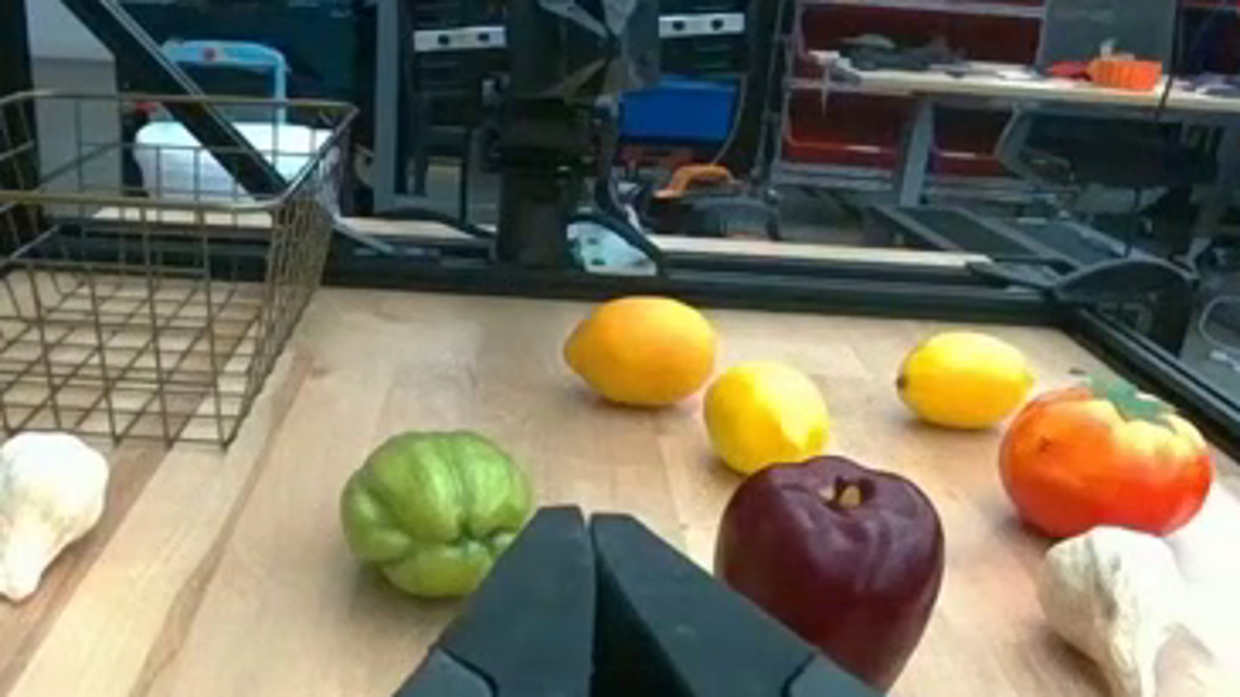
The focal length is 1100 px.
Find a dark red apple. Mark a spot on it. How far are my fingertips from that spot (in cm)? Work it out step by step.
Where the fingertips would meet: at (599, 553), depth ~ 10.9 cm
Dark red apple: at (834, 528), depth ~ 33.1 cm
Forward = object depth - fingertip depth = 33.1 - 10.9 = 22.2 cm
Right of the fingertips ~ 9.2 cm
Down from the fingertips ~ 3.1 cm
Straight-line distance = sqrt(forward**2 + right**2 + down**2) = sqrt(22.2**2 + 9.2**2 + 3.1**2) = 24.2 cm
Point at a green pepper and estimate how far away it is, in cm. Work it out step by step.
Position in the image: (433, 501)
Opposite edges: (383, 572), (485, 440)
Apparent span = sqrt((485 - 383)**2 + (572 - 440)**2) = 167 px
Real span ~ 6.2 cm
Depth = focal length * real span / apparent span = 1100 * 6.2 / 167 = 40.8 cm
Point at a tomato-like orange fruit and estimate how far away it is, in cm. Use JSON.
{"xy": [1105, 460], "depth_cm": 45.1}
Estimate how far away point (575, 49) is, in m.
0.534
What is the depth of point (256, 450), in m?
0.525
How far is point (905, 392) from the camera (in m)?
0.591
